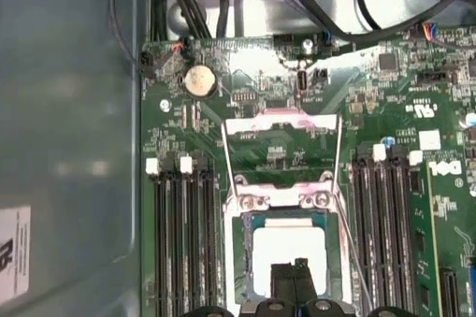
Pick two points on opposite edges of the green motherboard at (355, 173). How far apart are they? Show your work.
True span ≈ 16.6 cm
Edges: (355, 46), (357, 311)
Span in pixels = √((357 - 355)² + (311 - 46)²) = 265 px
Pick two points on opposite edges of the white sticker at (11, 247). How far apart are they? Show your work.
True span ≈ 3.0 cm
Edges: (10, 300), (13, 208)
Span in pixels = √((13 - 10)² + (300 - 208)²) = 92 px
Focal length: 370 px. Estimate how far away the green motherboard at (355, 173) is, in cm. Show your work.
Depth = focal length · true span / span in pixels = 370 · 16.6 / 265 = 23.2 cm
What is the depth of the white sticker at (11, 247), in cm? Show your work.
Depth = focal length · true span / span in pixels = 370 · 3.0 / 92 = 12.1 cm
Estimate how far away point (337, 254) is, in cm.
22.6
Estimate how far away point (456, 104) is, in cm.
23.8
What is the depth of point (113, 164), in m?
0.204
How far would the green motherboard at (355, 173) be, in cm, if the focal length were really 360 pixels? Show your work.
Depth = focal length · true span / span in pixels = 360 · 16.6 / 265 = 22.6 cm
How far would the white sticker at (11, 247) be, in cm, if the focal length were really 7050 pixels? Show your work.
Depth = focal length · true span / span in pixels = 7050 · 3.0 / 92 = 229.9 cm
